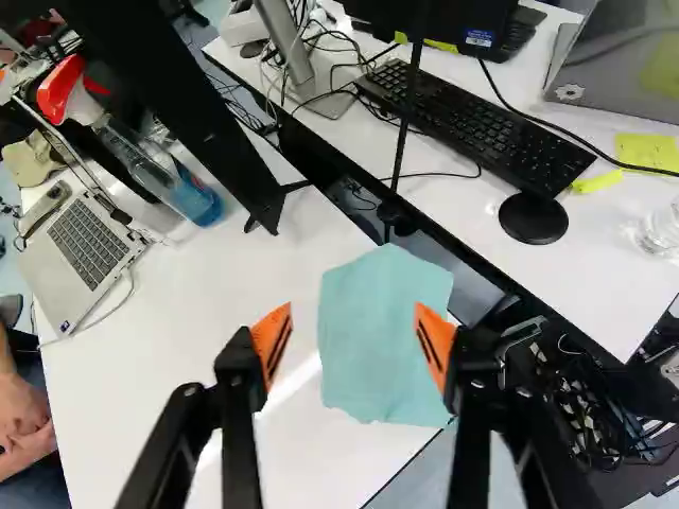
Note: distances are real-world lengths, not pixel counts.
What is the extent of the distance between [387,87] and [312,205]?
0.932ft

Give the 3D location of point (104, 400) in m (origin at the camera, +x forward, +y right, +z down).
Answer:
(0.392, -0.391, 0.216)

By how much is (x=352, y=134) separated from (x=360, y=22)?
36.3cm

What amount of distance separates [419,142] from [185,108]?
1.232ft

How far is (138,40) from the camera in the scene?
189 millimetres

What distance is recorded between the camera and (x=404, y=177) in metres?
0.44

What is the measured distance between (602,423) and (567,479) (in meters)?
0.97

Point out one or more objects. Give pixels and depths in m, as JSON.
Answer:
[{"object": "table", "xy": [180, 318], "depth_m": 0.425}]

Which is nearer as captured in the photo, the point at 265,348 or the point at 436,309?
the point at 265,348

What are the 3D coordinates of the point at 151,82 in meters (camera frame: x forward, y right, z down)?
(0.205, -0.165, -0.152)

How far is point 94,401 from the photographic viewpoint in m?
0.39

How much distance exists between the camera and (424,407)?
305 mm

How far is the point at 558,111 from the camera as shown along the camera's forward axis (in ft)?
1.42

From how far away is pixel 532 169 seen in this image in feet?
1.24

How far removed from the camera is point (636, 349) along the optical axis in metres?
0.29

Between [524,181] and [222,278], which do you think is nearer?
[524,181]

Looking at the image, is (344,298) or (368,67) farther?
(368,67)

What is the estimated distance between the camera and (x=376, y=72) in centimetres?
53.1
